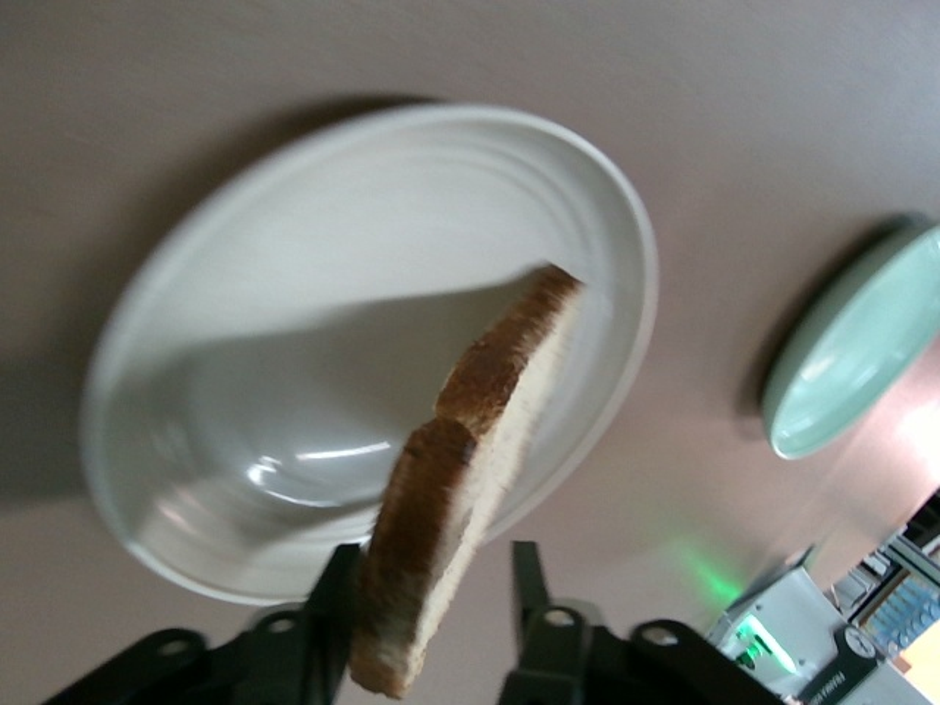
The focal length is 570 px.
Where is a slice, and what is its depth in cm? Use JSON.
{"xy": [458, 463], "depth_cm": 13.4}
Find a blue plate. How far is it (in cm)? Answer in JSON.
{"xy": [873, 319], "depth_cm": 42.0}
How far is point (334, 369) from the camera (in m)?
0.188
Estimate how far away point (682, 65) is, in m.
0.204
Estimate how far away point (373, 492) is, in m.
0.226
